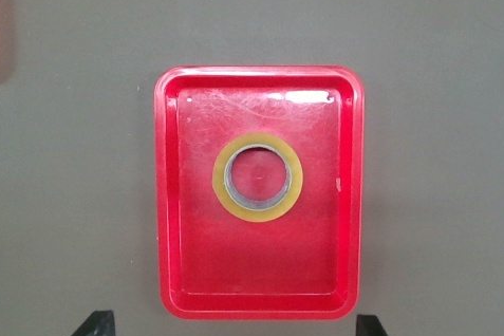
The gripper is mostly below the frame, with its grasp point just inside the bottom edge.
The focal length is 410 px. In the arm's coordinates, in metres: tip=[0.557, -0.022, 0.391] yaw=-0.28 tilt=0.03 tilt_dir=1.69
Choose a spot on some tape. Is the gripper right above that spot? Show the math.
Tape: pixel (255, 210)
Where the gripper would land: (259, 194)
Error right in the picture ≈ -0.004 m
Error up in the picture ≈ -0.014 m
Picture right, in the arm's axes = (cos(yaw), sin(yaw)) = (cos(-0.28), sin(-0.28)) = (0.961, -0.276)
Picture up, in the arm's axes = (-sin(yaw), cos(yaw)) = (0.276, 0.961)
Move = error right × picture right + error up × picture up = -0.004 × (0.961, -0.276) + (-0.014) × (0.276, 0.961) = (-0.008, -0.012) m
Goal = tip + move = (0.557, -0.022) + (-0.008, -0.012) = (0.549, -0.034) m
Length of the move = √((-0.008)² + (-0.012)²) = 0.014 m
Lined up (within 0.02 m)? 0.014 < 0.02, so yes
